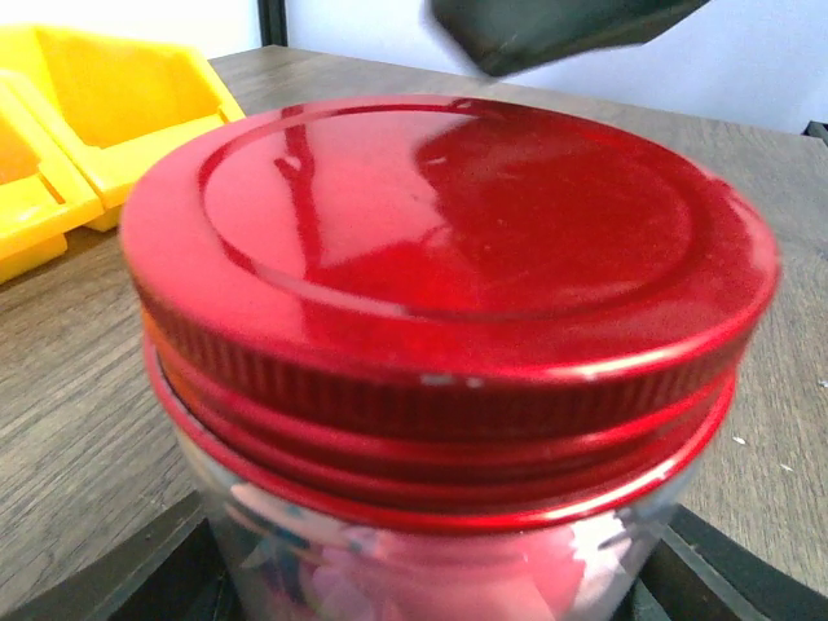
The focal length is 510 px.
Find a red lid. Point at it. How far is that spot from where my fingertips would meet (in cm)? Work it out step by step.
Where the fingertips would meet: at (422, 499), depth ≈ 9.5 cm
Red lid: at (427, 304), depth ≈ 4.5 cm
Forward = object depth − fingertip depth = 4.5 − 9.5 = -5.0 cm
Right of the fingertips ≈ 0.0 cm
Down from the fingertips ≈ -3.6 cm
Total distance = √(forward² + right² + down²) = √((-5.0)² + 0.0² + (-3.6)²) = 6.2 cm
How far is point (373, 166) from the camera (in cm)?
6.7
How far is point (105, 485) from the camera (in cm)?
14.7
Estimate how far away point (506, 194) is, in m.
0.06
